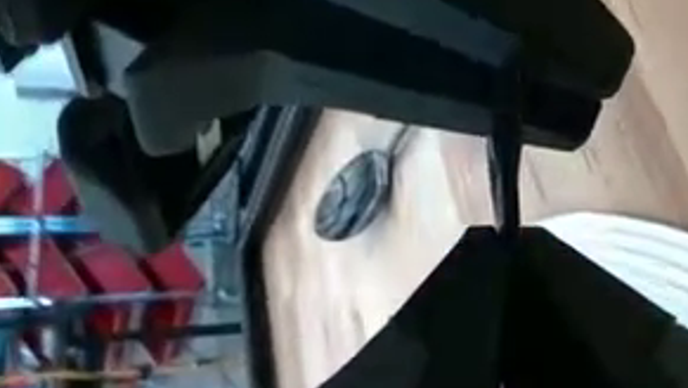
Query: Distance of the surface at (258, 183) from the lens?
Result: Around 640 millimeters.
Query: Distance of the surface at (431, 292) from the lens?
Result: Around 83 millimeters.
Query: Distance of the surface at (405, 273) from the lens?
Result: Around 387 millimeters.
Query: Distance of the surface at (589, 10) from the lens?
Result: Around 110 millimeters.
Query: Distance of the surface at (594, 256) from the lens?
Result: Around 234 millimeters.
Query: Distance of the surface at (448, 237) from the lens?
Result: Around 342 millimeters.
